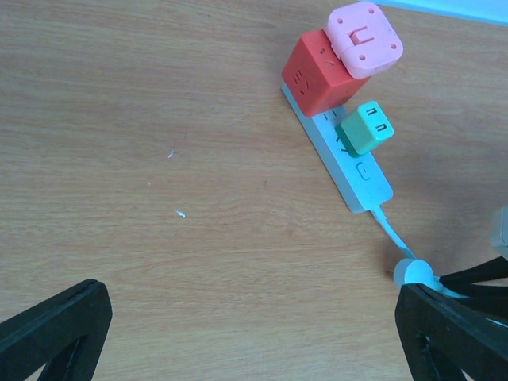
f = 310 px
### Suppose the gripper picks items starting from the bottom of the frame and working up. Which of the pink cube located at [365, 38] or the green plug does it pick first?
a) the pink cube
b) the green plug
b)

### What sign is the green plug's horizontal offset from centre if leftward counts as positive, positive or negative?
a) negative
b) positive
a)

